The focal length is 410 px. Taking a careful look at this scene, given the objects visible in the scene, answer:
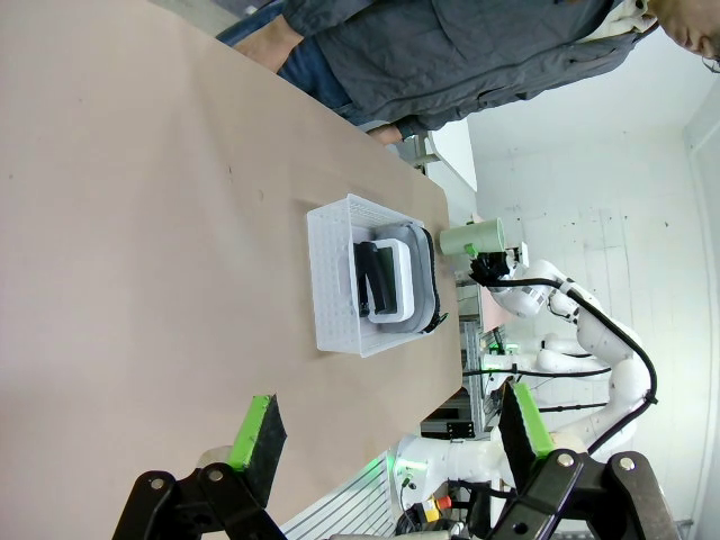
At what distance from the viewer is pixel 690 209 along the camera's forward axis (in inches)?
97.66

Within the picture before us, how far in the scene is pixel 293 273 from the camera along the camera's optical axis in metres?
0.524

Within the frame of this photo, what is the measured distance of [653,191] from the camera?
2655mm

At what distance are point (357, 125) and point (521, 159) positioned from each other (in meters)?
2.917

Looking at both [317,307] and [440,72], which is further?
[440,72]

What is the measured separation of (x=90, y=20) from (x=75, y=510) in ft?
1.409

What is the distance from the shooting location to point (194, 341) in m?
0.373

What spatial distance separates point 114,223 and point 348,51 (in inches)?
19.85

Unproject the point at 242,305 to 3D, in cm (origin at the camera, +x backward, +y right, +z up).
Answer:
(-43.7, -12.9, -3.2)

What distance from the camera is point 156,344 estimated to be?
334mm

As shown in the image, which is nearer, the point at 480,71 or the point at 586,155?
the point at 480,71

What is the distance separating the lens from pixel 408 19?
0.562 m

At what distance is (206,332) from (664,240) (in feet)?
11.245

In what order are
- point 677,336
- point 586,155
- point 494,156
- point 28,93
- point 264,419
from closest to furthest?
point 264,419
point 28,93
point 677,336
point 586,155
point 494,156

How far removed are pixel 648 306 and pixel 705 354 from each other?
678 millimetres

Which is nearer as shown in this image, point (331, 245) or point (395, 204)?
point (331, 245)

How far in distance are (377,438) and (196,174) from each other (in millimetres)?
518

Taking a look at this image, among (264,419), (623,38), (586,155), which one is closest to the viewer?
(264,419)

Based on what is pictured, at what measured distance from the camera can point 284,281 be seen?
50.4 centimetres

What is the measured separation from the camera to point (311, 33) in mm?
577

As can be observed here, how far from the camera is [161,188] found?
352mm

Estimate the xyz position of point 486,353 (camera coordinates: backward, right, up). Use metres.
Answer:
(-2.085, 0.678, -0.415)

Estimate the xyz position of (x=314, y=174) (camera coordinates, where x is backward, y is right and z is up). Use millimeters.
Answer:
(-590, -67, 150)
